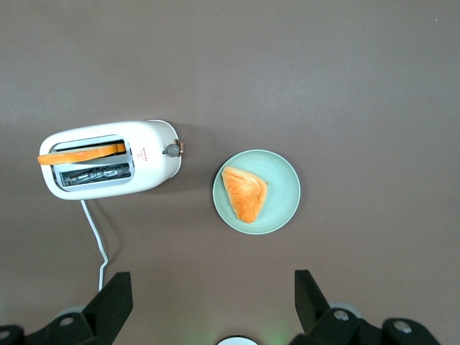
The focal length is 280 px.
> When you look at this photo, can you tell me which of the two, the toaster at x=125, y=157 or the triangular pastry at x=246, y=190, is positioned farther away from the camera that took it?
triangular pastry
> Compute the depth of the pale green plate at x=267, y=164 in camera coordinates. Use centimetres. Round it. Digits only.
64
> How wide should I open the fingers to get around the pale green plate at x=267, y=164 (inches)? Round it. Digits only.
8
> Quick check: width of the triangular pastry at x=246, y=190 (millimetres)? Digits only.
94
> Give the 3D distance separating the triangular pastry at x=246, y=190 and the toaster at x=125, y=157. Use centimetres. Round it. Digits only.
26
